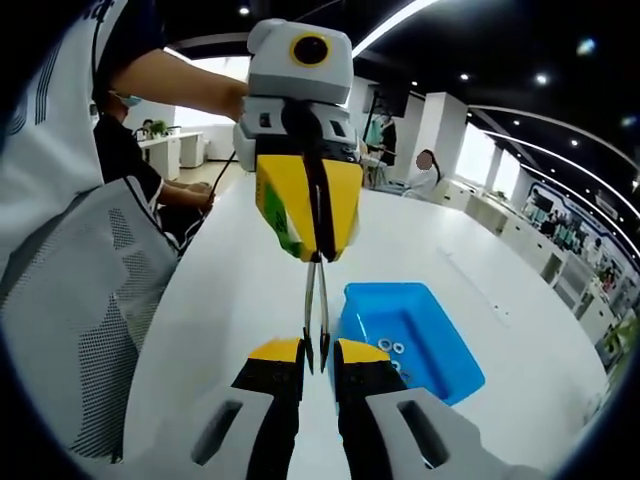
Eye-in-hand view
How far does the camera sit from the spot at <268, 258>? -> 34.7 cm
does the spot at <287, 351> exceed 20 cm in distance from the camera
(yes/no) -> No
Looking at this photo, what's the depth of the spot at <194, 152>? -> 319.1 cm
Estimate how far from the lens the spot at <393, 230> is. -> 55.3 cm
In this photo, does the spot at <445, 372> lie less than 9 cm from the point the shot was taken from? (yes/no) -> No
